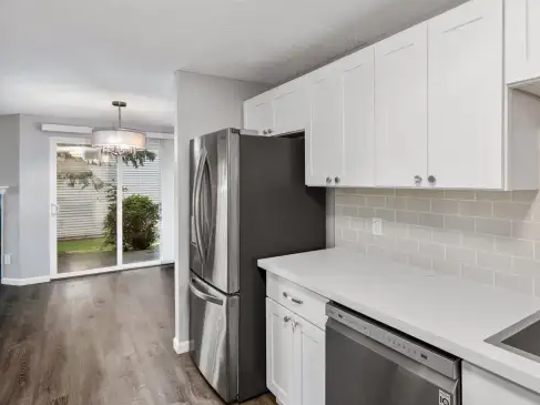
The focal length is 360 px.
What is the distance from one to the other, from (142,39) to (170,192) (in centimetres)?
403

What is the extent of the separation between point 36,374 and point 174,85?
8.19 feet

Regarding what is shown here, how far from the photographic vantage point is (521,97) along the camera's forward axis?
4.71 ft

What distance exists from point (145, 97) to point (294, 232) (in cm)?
257

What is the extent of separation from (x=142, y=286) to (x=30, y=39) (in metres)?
3.42

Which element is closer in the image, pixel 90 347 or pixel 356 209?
pixel 356 209

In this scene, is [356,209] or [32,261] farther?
[32,261]

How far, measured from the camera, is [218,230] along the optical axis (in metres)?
2.42

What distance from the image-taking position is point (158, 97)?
4.05 m

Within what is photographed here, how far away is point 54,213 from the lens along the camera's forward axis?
532 centimetres

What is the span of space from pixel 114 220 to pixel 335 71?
4.75 meters

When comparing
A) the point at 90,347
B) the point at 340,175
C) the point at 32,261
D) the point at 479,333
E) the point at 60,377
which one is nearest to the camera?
the point at 479,333

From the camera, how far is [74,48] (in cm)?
259

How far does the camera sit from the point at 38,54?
274cm

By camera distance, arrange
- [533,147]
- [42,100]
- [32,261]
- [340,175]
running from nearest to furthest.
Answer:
[533,147], [340,175], [42,100], [32,261]

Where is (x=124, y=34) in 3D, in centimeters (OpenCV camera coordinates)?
(-94, -108, 234)

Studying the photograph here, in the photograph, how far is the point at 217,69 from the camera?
3.02m

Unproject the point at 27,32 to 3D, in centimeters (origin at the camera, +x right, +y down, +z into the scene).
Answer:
(-154, -108, 231)

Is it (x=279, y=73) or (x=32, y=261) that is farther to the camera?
(x=32, y=261)

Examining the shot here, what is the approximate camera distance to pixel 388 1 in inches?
73.3

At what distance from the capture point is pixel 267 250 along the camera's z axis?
2.46 metres

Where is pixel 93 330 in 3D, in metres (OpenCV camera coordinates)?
(-1.69, 1.23, 3.60)

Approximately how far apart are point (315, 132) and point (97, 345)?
2643 mm
